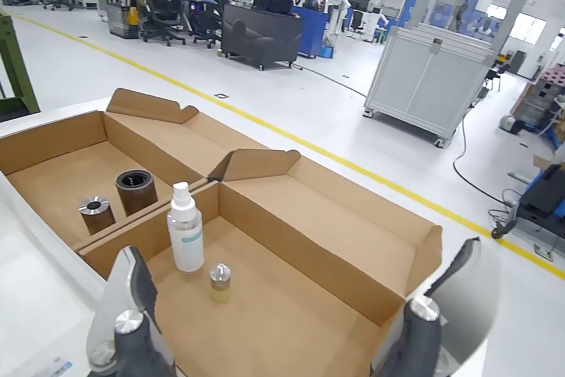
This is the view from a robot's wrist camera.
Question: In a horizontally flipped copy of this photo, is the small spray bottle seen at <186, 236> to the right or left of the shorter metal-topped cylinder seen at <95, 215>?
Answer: Left.

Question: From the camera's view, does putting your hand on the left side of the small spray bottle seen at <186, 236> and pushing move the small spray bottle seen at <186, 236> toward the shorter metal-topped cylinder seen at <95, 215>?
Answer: No.

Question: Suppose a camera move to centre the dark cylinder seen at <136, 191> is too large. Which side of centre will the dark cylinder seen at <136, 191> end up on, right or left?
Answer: Right.

